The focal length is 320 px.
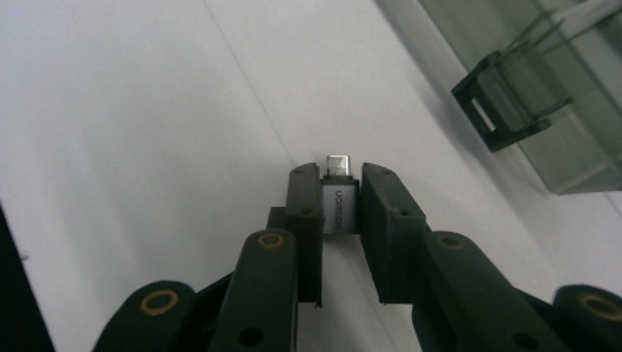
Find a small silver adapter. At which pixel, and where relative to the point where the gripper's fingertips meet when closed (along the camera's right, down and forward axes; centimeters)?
(338, 203), offset (-0.1, 0.2, -1.9)

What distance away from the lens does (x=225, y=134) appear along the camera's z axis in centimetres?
12.4

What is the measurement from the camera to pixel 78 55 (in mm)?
132

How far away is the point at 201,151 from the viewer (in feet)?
0.41

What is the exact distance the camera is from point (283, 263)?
2.50 inches

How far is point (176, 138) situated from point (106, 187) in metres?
0.03

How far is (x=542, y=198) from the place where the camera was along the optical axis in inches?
4.51

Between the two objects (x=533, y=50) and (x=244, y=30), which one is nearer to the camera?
(x=533, y=50)

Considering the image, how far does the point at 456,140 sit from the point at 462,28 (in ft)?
0.13

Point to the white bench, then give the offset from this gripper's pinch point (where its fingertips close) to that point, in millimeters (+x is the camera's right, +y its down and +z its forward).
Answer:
[145, 110], offset (-75, -33, 15)

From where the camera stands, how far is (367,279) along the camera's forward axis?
114 millimetres

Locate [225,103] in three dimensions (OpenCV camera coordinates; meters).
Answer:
(-0.034, -0.028, 0.126)

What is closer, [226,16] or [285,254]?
[285,254]

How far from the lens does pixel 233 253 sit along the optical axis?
118 mm

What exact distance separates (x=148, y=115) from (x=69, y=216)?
0.05 meters

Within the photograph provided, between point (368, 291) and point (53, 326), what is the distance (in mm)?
117

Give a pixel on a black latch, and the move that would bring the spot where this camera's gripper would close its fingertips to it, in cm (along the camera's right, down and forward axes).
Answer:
[506,103], offset (4.9, -2.8, -1.9)

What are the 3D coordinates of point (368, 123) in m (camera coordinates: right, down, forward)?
(0.022, -0.020, 0.122)

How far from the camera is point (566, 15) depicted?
0.249 feet
